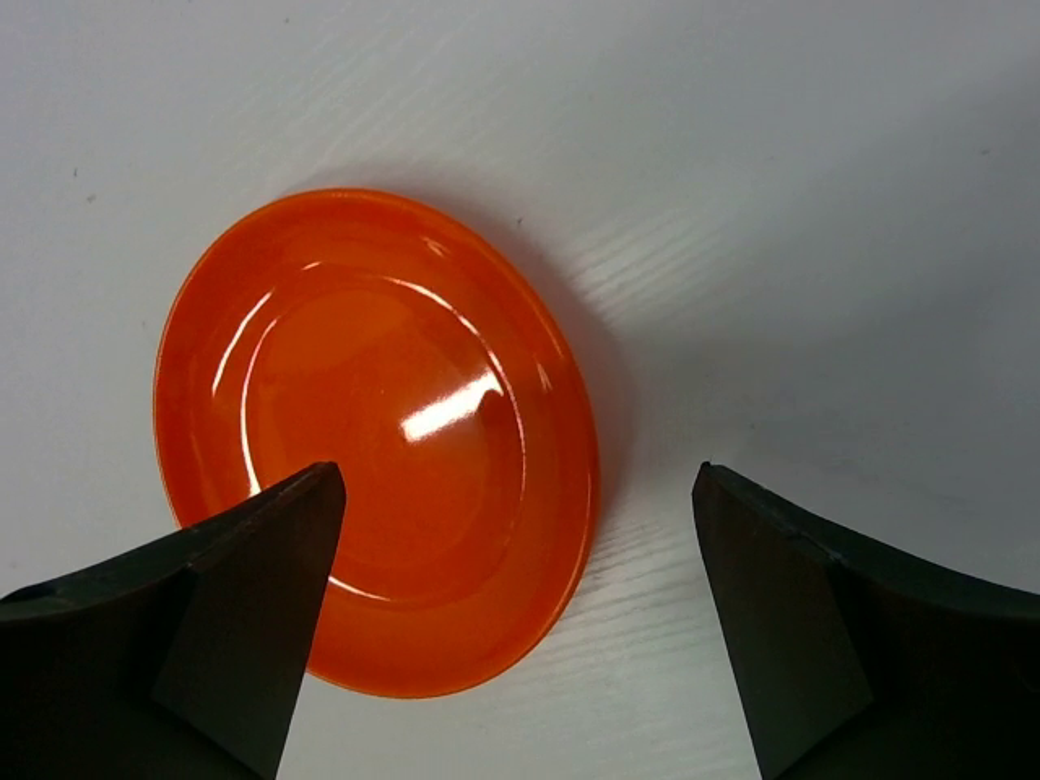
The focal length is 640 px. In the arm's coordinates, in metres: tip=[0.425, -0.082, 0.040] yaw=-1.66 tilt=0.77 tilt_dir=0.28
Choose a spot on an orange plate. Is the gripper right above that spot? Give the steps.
Orange plate: pixel (348, 329)
Spot straight below the gripper: (547, 451)
Error right in the image ≈ -0.063 m
Error up in the image ≈ 0.033 m
Image right, in the arm's axes = (cos(yaw), sin(yaw)) = (cos(-1.66), sin(-1.66)) = (-0.089, -0.996)
Image up, in the arm's axes = (-sin(yaw), cos(yaw)) = (0.996, -0.089)
Move = error right · image right + error up · image up = -0.063 · (-0.089, -0.996) + 0.033 · (0.996, -0.089) = (0.038, 0.060) m
Goal = tip + move = (0.425, -0.082) + (0.038, 0.060) = (0.463, -0.022) m
Distance to move = √(0.038² + 0.060²) = 0.071 m
Lined up (within 0.02 m)? 0.071 ≥ 0.02, so no
